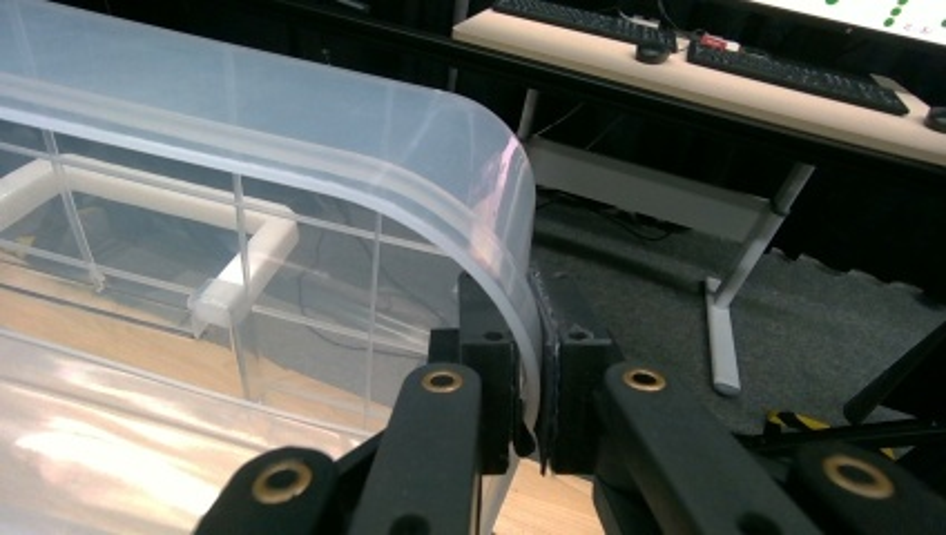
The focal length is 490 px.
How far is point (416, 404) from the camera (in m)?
0.068
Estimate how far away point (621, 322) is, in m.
1.473
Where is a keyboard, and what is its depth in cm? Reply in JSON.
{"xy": [855, 90], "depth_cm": 102.6}
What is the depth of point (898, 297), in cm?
179.8
